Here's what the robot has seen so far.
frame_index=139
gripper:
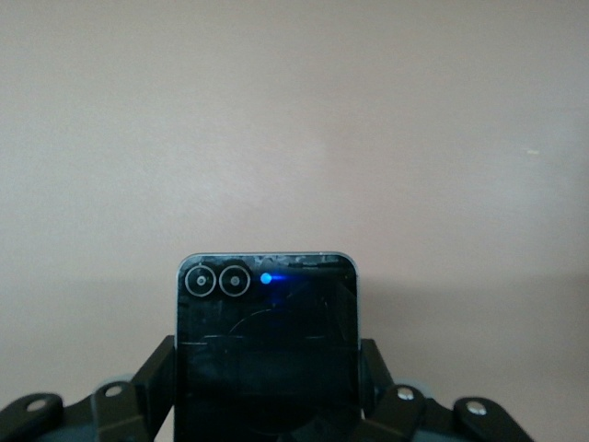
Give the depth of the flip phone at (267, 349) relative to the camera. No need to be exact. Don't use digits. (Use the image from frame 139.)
Fourteen centimetres
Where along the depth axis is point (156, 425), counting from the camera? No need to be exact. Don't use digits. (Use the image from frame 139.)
Twelve centimetres
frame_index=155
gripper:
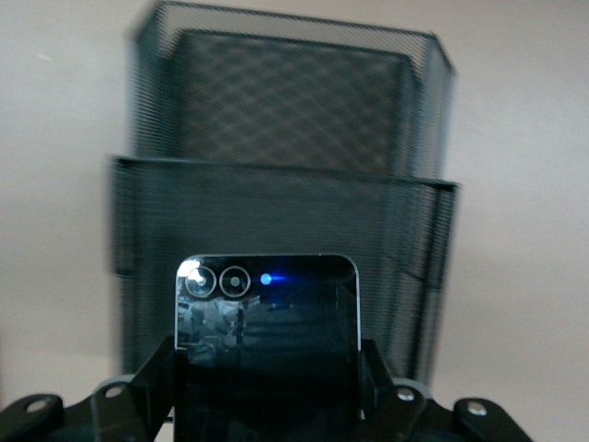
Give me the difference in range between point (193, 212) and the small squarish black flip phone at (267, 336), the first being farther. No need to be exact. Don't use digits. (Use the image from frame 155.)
Twenty-five centimetres
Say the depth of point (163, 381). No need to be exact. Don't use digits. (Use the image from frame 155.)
Thirteen centimetres
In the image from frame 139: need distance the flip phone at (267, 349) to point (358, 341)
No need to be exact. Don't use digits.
Four centimetres
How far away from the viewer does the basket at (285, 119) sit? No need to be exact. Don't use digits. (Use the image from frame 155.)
Thirty-nine centimetres
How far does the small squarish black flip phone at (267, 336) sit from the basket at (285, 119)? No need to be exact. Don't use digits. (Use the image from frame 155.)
Twenty-nine centimetres
